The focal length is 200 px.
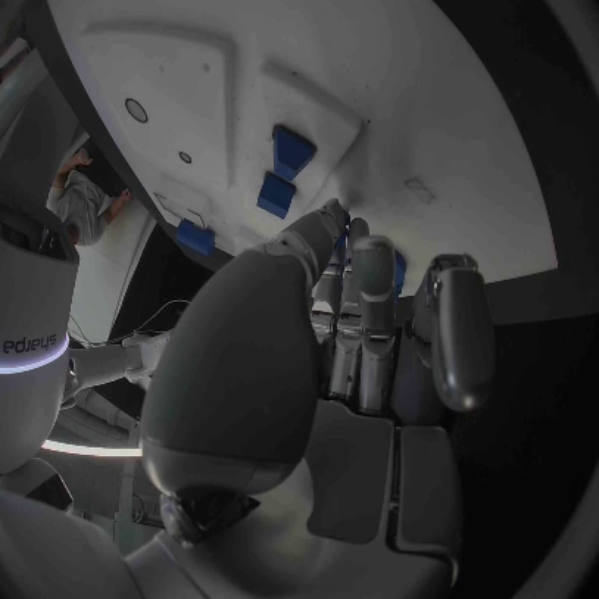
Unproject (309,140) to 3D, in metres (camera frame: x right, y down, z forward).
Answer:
(0.006, -0.065, 0.089)

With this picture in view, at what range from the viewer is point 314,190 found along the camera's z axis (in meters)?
0.123

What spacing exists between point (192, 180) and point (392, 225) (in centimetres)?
19.1

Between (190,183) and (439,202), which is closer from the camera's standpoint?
(439,202)

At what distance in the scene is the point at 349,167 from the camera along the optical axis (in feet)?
0.349

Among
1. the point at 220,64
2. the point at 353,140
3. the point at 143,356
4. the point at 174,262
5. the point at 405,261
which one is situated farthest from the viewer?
the point at 174,262

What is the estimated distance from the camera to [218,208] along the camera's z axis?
0.702ft

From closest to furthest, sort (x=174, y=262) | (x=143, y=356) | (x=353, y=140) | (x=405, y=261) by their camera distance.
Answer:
1. (x=353, y=140)
2. (x=405, y=261)
3. (x=143, y=356)
4. (x=174, y=262)

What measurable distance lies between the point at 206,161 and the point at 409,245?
0.172 meters

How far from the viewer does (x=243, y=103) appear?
87mm

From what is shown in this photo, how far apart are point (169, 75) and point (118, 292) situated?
5.641ft

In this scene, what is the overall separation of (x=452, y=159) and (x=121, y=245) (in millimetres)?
1886

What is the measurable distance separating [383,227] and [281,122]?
9.9cm

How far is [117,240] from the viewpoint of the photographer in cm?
116.0

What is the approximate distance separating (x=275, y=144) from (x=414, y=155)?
7.1 centimetres

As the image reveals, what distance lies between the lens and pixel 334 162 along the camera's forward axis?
0.096 metres

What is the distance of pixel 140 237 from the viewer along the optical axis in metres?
1.260

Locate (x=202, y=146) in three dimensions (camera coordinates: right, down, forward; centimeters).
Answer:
(-6.9, -8.7, 11.5)

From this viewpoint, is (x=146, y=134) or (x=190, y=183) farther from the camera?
(x=190, y=183)

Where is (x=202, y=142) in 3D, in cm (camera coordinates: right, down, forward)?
(-6.7, -8.7, 11.1)

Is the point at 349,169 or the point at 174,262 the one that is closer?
the point at 349,169

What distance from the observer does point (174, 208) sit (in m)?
0.205

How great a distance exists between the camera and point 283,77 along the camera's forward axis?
6.5cm
